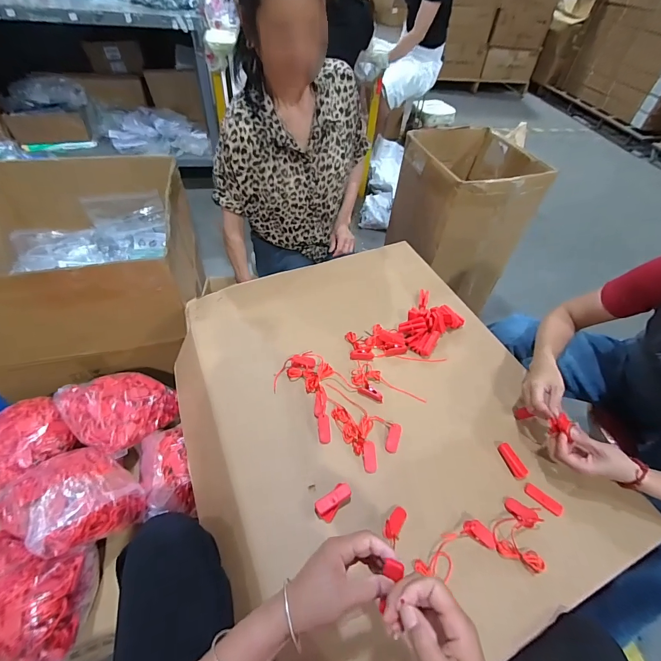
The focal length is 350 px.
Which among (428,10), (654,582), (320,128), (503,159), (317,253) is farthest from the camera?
(428,10)

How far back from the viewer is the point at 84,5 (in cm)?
162.0

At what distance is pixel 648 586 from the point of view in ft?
1.963

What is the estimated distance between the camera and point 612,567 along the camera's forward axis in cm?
55.8

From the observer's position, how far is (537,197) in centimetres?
106.4

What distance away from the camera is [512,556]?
1.764 feet

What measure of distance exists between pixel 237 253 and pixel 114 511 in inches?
25.91

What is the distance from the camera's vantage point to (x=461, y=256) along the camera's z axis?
1.109 m

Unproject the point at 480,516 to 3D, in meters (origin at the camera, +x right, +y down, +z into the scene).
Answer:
(0.247, 0.306, 0.580)

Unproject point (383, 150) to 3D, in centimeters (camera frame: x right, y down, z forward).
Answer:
(31.9, -107.7, 210.2)

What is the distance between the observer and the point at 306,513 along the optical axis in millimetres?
557

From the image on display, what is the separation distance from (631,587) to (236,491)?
2.279 feet

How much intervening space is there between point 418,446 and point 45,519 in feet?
2.070

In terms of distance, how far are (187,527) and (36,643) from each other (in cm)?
26.9

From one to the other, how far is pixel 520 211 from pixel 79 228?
1483 mm

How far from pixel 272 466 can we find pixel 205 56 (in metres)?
1.757

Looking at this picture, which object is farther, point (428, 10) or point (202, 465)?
point (428, 10)

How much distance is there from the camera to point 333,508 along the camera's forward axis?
1.811 ft

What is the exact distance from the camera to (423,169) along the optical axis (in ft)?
3.433

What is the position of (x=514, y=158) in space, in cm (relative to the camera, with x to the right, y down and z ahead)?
(60.1, -56.2, 114.9)

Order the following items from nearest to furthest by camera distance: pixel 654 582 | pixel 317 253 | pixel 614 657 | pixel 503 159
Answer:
1. pixel 614 657
2. pixel 654 582
3. pixel 317 253
4. pixel 503 159
